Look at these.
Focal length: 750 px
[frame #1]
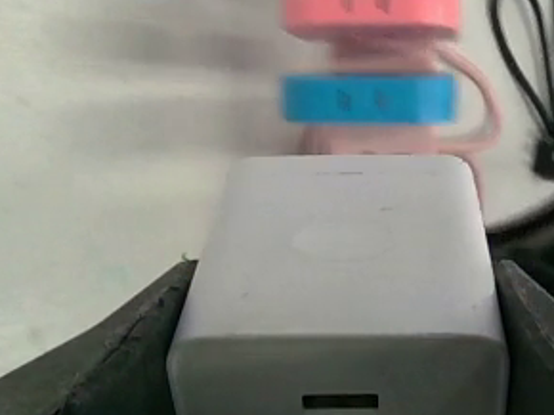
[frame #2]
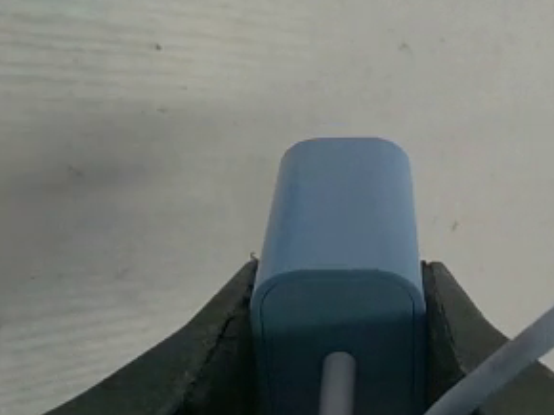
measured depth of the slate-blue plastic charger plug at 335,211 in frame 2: 12.5 centimeters.
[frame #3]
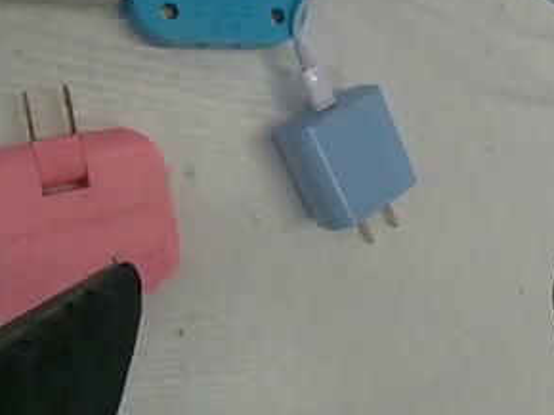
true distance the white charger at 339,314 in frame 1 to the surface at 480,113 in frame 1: 43.3 centimeters.
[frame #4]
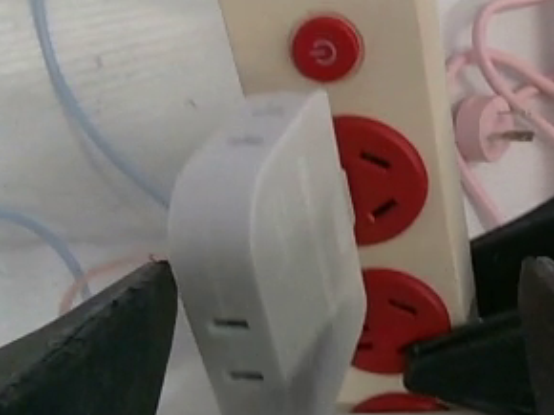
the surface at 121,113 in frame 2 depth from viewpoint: 20.9 centimeters.
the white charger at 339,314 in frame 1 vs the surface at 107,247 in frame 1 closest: The white charger at 339,314 in frame 1.
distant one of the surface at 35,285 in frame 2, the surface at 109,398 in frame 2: The surface at 35,285 in frame 2.
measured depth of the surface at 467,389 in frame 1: 11.5 centimeters.
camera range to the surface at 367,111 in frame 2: 25.0 centimeters.
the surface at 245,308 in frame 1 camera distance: 12.0 centimeters.
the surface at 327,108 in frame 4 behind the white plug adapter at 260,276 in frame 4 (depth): 3.1 centimeters.
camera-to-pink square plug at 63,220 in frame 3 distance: 25.1 centimeters.
